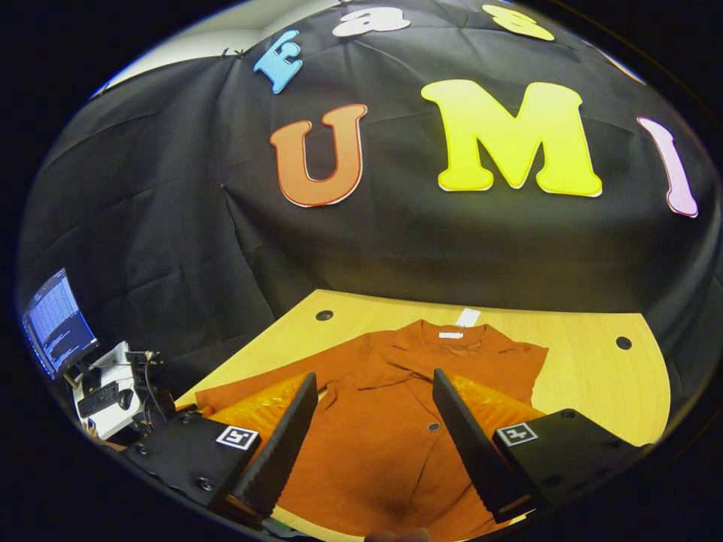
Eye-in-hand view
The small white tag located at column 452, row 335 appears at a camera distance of 52.0 cm.
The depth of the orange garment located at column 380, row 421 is 33.4 cm.
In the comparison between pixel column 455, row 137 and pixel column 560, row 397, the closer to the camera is pixel column 560, row 397.
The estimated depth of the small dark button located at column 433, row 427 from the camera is 30.2 cm.
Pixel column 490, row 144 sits 37.1 cm from the camera.
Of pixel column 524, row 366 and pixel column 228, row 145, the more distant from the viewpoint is pixel column 228, row 145.
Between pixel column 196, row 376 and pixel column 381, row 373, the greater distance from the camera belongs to pixel column 196, row 376.
